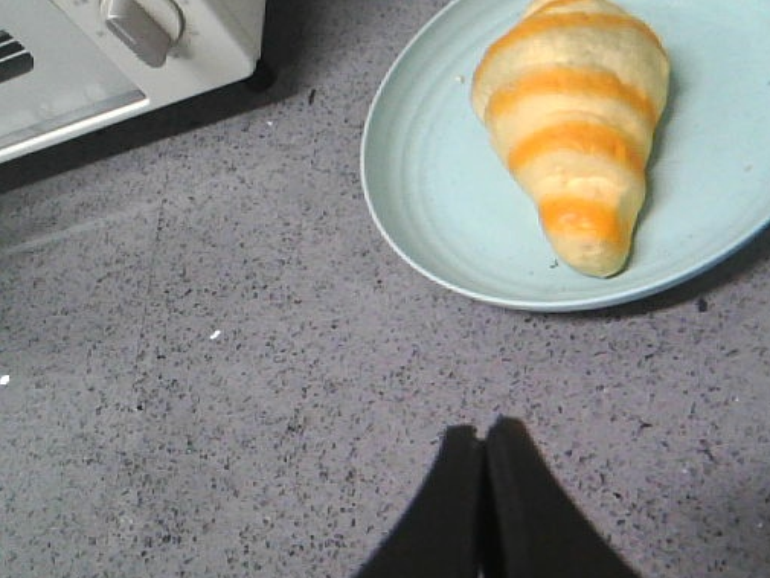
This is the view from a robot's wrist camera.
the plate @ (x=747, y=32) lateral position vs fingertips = 0.114 meters right.
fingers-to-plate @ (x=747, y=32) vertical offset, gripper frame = 0.055 meters up.
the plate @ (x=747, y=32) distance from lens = 0.324 meters.
